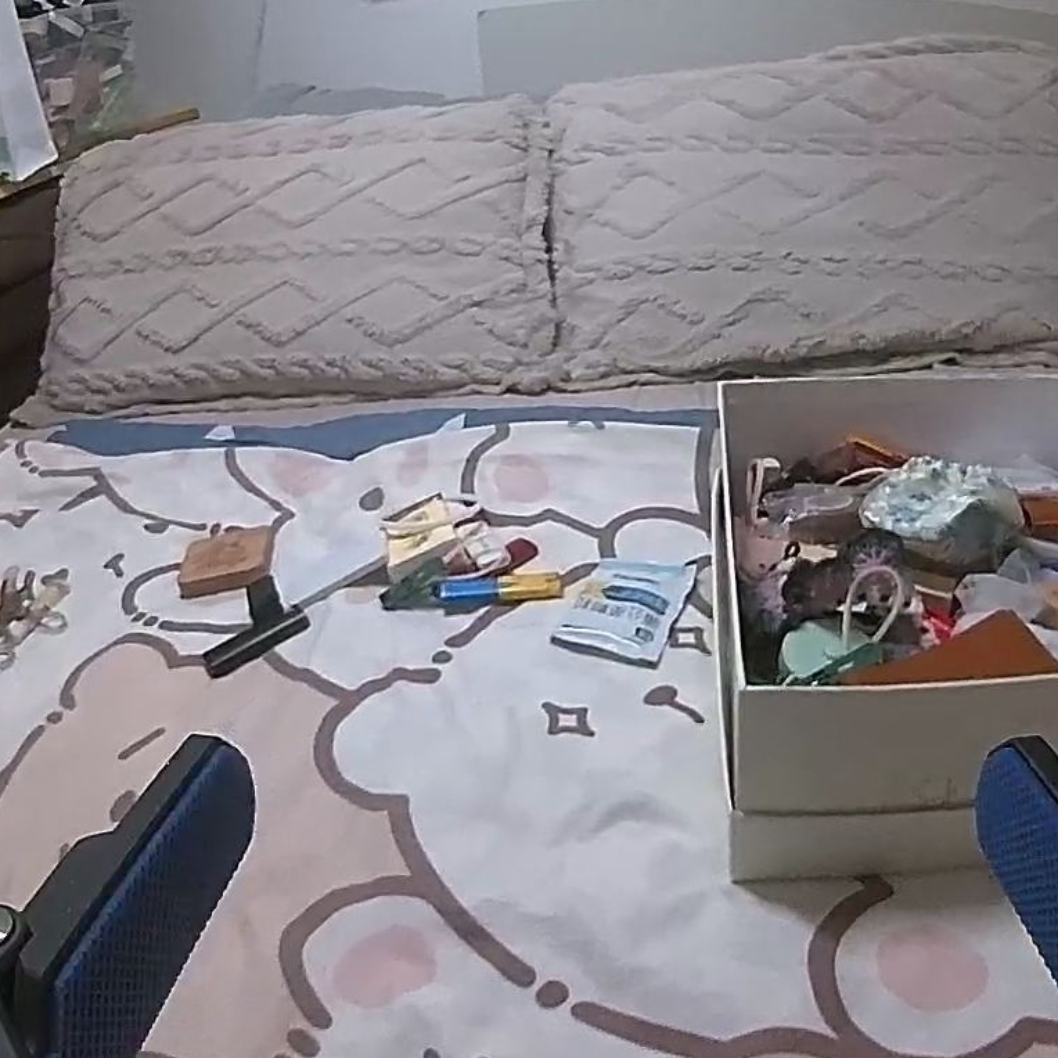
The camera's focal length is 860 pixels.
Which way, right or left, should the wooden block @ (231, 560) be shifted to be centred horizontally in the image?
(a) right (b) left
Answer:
(a)
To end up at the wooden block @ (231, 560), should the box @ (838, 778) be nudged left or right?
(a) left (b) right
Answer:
(a)
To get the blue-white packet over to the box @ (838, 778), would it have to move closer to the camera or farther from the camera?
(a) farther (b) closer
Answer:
(b)
